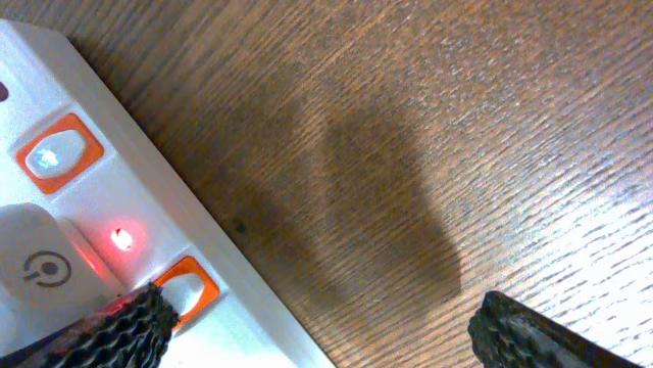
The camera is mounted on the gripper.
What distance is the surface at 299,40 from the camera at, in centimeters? 10.0 cm
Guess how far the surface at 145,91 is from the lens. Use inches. 4.4 in
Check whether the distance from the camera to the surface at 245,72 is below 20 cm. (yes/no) yes
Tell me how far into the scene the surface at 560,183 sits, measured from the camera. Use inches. 3.7 in
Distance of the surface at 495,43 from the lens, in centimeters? 9.1 cm
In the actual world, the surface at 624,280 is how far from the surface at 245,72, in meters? 0.130 m
